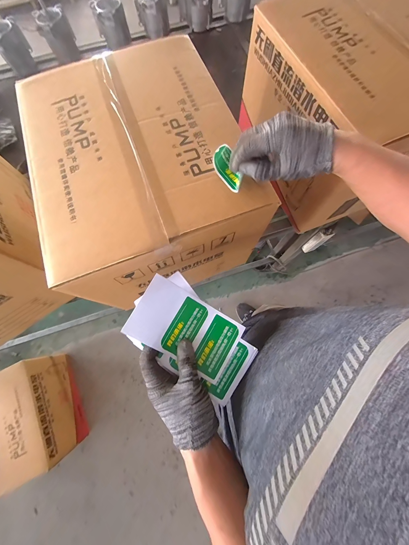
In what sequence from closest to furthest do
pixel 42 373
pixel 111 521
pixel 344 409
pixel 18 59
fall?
pixel 344 409 < pixel 18 59 < pixel 42 373 < pixel 111 521

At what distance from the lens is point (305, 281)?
148.8cm

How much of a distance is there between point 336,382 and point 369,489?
7.7 cm

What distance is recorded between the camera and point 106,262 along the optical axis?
0.333 metres

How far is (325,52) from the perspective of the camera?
0.434m

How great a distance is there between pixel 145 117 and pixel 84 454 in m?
1.573

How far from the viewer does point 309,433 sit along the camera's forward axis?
0.222 m

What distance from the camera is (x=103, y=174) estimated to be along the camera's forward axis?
1.214 ft

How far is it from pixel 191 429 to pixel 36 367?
3.686 ft

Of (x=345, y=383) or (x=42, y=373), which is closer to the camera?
(x=345, y=383)

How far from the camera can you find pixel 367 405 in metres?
0.198

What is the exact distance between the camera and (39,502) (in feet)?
3.861

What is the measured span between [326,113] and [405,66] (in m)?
0.155

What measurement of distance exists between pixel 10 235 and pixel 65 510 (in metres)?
1.479

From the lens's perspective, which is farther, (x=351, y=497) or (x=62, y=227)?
(x=62, y=227)

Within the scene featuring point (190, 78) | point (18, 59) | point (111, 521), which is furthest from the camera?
point (111, 521)

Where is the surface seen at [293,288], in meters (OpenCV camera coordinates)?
(0.556, 0.089, 1.497)

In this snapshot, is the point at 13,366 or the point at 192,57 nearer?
the point at 192,57

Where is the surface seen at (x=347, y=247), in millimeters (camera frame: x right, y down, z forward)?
(903, -172, 1501)

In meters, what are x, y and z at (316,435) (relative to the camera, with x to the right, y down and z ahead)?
(0.097, 0.139, 0.216)

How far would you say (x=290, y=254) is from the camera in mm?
1221

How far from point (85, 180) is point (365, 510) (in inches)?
18.60

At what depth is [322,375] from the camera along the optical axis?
25.3cm
